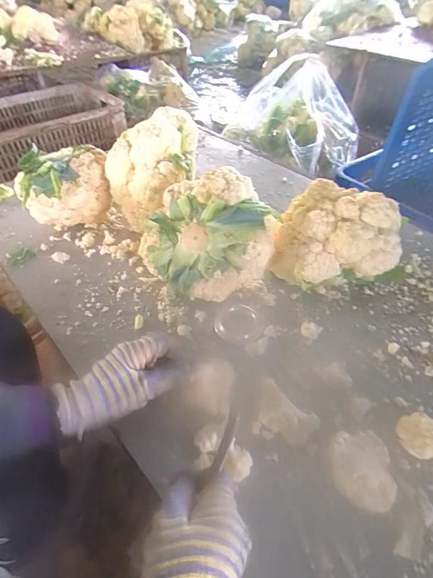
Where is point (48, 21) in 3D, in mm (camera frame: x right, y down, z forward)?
(-703, -1124, 1404)

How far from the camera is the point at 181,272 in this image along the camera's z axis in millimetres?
425

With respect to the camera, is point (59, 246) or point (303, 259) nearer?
point (303, 259)

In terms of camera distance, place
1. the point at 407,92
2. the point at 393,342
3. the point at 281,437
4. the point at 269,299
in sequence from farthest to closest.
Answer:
the point at 407,92
the point at 269,299
the point at 393,342
the point at 281,437

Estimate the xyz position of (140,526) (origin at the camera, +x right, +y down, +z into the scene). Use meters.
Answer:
(-0.118, 0.368, 0.519)

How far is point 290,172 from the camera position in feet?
2.433

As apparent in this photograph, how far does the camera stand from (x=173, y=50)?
1584mm

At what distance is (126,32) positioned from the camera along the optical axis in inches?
56.29

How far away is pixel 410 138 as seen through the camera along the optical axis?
73.2cm

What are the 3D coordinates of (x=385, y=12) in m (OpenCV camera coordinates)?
(0.878, -1.440, 1.741)

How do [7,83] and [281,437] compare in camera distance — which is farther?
[7,83]

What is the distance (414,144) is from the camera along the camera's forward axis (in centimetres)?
75.9

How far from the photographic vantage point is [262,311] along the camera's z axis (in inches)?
17.87

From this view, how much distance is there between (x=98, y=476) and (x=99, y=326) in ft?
1.018

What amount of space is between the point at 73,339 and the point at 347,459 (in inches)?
13.11

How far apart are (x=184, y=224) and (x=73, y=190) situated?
21.2 centimetres

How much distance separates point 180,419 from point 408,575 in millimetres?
222

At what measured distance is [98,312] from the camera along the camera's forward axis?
1.490 feet

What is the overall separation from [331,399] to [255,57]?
2.473 metres

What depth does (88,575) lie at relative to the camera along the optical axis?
0.485m

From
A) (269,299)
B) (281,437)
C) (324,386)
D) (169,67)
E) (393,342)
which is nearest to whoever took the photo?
(281,437)

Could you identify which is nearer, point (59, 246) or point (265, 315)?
point (265, 315)

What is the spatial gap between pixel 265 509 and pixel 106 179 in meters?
0.482
